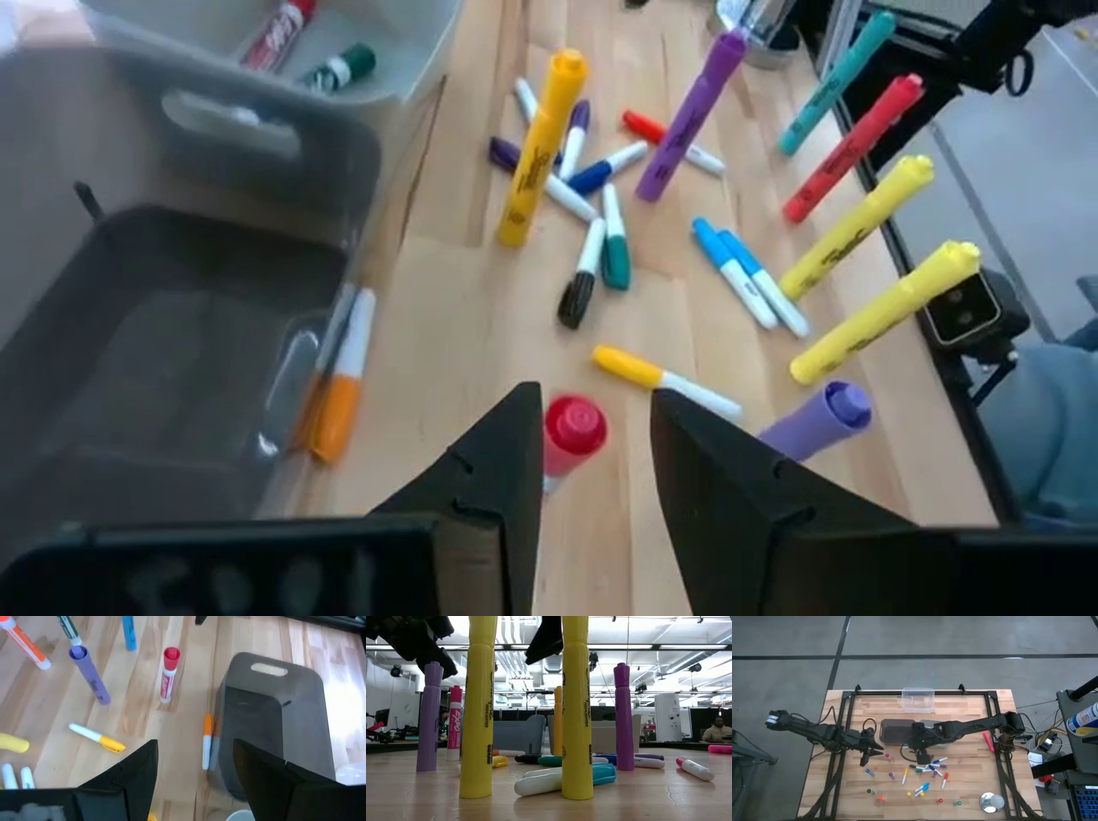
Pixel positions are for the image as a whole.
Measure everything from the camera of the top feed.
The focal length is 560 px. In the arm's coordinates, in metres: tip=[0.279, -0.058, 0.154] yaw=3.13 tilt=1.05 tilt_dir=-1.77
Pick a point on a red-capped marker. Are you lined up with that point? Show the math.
Red-capped marker: at (569, 434)
Going straight down, the gripper lands at: (463, 584)
Offset right in the picture ~ 0.004 m
Offset up in the picture ~ 0.012 m
Picture right, in the arm's axes = (cos(yaw), sin(yaw)) = (cos(3.13), sin(3.13)) = (-1.000, 0.012)
Picture up, in the arm's axes = (-sin(yaw), cos(yaw)) = (-0.012, -1.000)
Move = offset right * picture right + offset up * picture up = 0.004 * (-1.000, 0.012) + 0.012 * (-0.012, -1.000) = (-0.004, -0.012) m
Target = tip + move = (0.279, -0.058) + (-0.004, -0.012) = (0.275, -0.070) m
Length of the move = sqrt((-0.004)**2 + (-0.012)**2) = 0.013 m
Lined up (within 0.02 m)? 0.013 < 0.02, so yes
